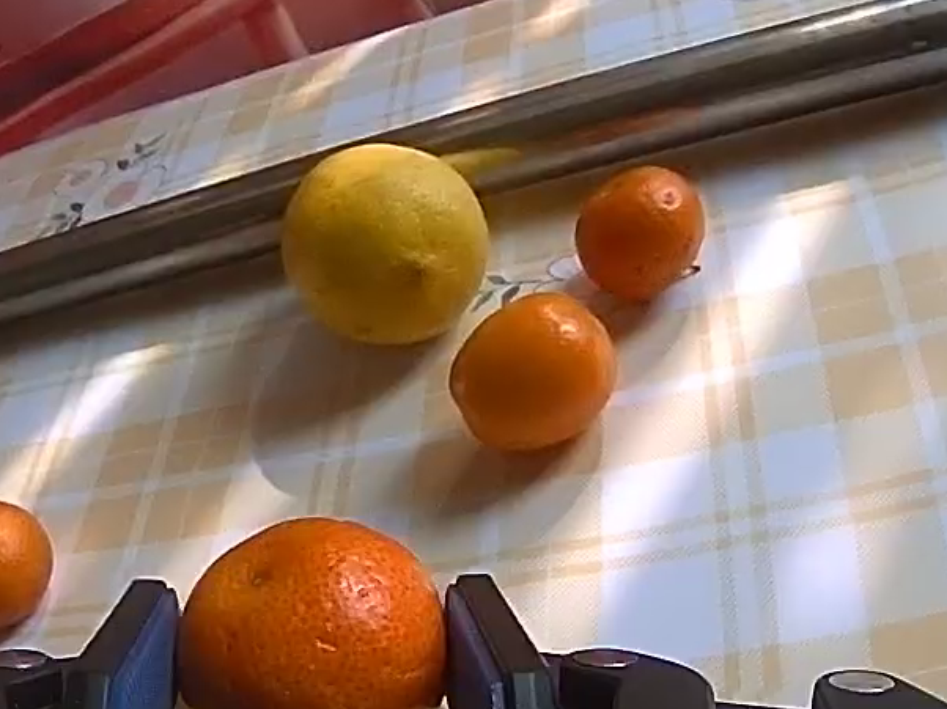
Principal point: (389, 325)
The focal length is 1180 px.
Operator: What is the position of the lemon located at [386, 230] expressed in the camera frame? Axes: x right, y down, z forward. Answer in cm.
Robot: 1.9, -2.6, 30.4
